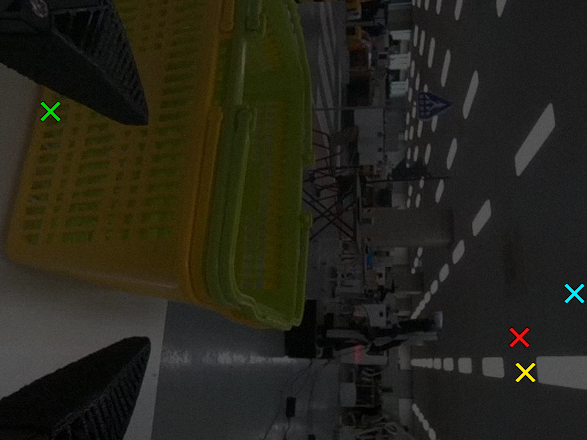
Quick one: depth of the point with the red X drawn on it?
roughly 4.91 meters
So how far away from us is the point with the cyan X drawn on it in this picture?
roughly 3.67 meters
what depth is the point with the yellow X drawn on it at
roughly 4.71 meters
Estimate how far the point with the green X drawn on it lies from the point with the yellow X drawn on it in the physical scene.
roughly 5.49 meters
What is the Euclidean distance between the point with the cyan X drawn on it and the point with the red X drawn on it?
roughly 1.46 meters
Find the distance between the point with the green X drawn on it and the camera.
roughly 0.39 meters
